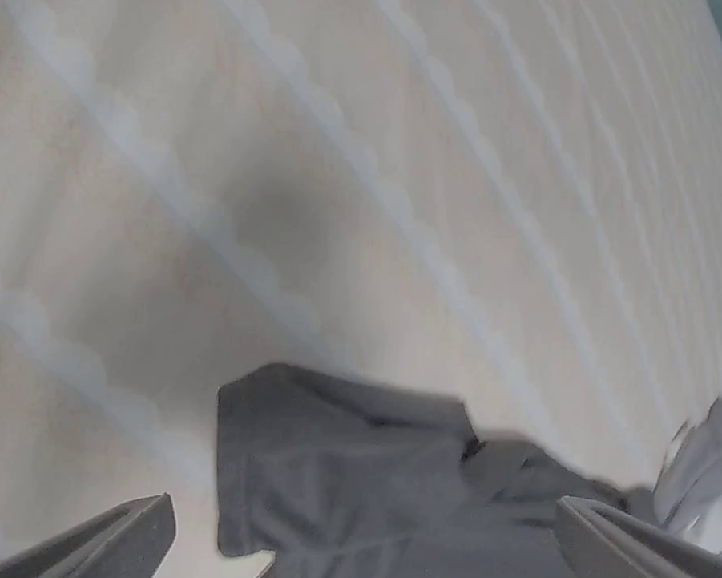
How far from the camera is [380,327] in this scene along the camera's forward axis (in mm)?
209

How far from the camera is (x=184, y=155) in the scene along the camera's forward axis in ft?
0.51

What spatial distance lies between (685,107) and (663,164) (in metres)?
0.17

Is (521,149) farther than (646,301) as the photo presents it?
No

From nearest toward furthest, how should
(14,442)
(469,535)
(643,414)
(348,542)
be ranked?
(14,442), (348,542), (469,535), (643,414)

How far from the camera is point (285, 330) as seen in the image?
0.18 m

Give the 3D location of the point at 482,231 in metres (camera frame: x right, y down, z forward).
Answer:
(0.073, -0.035, 0.244)

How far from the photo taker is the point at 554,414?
0.987 feet

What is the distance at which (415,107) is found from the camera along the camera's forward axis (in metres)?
0.21

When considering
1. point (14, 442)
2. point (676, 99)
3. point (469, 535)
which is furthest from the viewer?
point (676, 99)

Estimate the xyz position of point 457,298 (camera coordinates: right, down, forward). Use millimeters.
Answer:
(55, 5, 236)

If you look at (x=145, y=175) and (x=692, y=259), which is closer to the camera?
(x=145, y=175)

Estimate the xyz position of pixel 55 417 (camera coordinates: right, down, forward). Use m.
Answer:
(-0.117, 0.048, 0.133)

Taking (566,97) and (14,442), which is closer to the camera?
(14,442)

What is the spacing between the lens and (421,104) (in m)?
0.22

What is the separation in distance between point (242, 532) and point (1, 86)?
8.27 inches

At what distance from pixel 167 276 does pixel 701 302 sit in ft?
2.25

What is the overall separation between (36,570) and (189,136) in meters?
0.15

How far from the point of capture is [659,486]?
46.1 centimetres

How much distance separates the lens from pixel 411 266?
0.22 metres

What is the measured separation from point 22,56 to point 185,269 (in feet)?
0.35

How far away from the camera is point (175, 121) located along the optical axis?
0.502 feet

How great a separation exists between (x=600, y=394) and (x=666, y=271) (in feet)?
0.64
